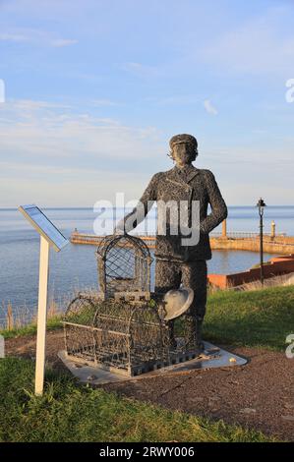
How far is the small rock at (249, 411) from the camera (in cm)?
438.3
